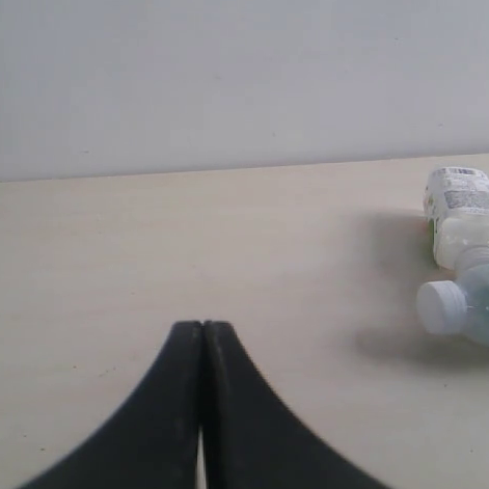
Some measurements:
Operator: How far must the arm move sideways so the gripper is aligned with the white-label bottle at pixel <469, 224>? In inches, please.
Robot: 9.5 inches right
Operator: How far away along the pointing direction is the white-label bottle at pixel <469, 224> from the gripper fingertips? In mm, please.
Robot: 335 millimeters
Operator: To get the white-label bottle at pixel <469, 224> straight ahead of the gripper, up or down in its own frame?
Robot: down
